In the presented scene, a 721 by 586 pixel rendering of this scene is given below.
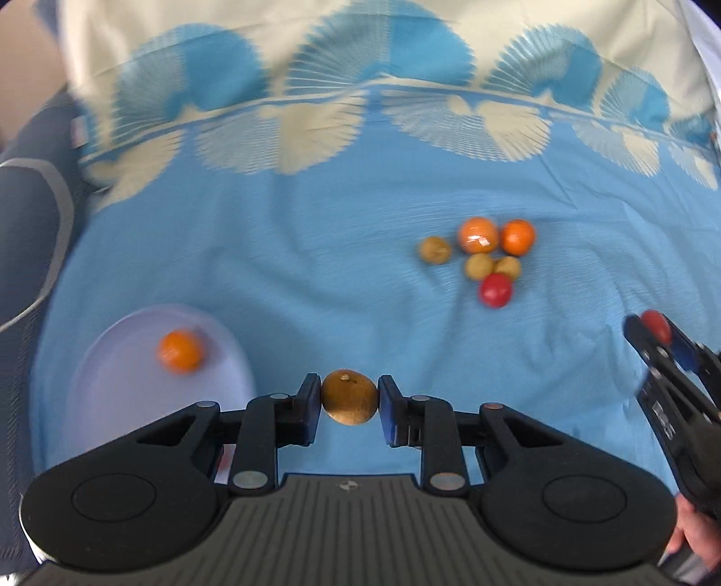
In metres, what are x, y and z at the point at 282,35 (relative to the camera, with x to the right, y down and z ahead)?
(-0.091, -0.353, 0.334)

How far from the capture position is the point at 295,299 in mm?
287

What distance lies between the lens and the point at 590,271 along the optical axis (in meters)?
0.284

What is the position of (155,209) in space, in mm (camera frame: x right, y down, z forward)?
(-242, -114, 353)

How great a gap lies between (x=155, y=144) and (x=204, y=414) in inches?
19.33

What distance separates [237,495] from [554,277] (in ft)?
1.064

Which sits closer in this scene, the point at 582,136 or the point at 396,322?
the point at 396,322

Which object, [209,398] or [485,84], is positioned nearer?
[209,398]

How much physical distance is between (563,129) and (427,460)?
0.542 m

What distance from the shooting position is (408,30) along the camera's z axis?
0.342 metres

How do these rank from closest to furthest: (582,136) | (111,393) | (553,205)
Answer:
(111,393) → (553,205) → (582,136)

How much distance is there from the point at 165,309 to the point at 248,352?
8.5cm

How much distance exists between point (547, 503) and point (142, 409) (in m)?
0.295

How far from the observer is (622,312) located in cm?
25.7

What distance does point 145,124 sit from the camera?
1.257 feet

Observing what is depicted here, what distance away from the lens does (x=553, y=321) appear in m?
0.265

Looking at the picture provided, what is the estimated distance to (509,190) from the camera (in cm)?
33.5

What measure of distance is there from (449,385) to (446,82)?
0.388 m

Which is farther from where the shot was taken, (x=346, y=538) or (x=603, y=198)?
(x=603, y=198)

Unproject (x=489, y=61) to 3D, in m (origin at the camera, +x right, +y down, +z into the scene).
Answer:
(0.189, -0.328, 0.342)

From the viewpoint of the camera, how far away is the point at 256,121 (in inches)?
15.61

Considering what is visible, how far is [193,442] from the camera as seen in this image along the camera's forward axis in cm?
7.0

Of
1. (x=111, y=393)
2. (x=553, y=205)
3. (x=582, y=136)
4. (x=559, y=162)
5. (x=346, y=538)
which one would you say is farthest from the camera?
(x=582, y=136)
